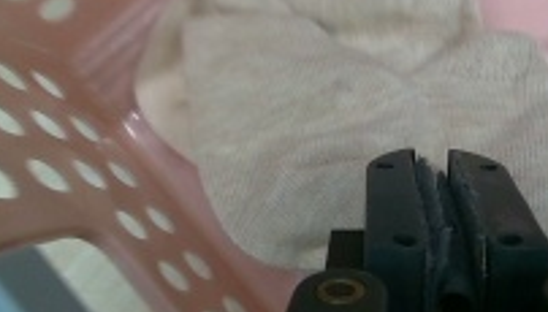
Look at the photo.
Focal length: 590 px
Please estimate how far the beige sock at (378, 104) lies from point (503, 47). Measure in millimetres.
approximately 38 millimetres

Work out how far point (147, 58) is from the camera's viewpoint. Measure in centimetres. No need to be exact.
approximately 17 centimetres

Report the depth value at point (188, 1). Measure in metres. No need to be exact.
approximately 0.17 metres

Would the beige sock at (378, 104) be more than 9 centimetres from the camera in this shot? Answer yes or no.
yes

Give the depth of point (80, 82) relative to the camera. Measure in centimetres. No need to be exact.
approximately 18 centimetres

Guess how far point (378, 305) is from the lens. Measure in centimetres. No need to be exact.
approximately 7 centimetres

